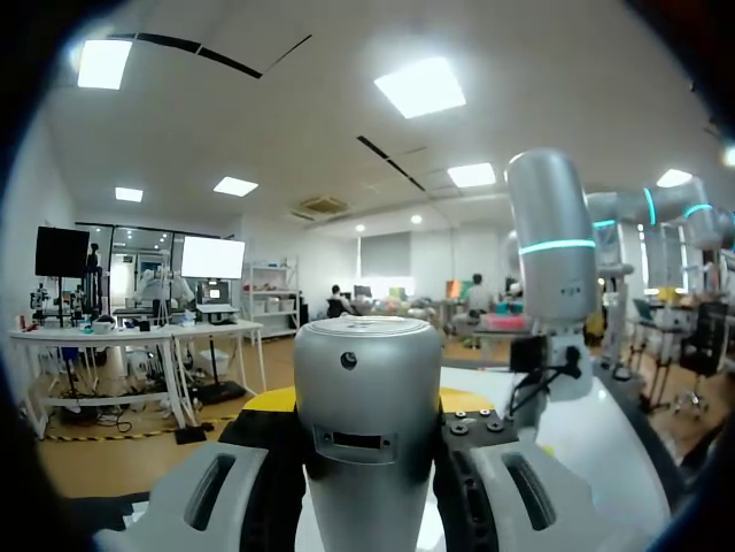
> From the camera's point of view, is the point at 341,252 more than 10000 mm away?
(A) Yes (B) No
(B) No
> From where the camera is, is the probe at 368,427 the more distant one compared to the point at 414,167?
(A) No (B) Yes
(A) No
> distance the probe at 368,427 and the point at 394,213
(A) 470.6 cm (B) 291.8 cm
(A) 470.6 cm
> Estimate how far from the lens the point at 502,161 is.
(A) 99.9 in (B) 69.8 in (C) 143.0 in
(A) 99.9 in
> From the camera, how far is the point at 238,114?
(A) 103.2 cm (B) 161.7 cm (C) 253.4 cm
(B) 161.7 cm
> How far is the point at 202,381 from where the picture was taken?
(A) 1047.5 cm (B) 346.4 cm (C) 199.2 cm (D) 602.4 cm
(C) 199.2 cm
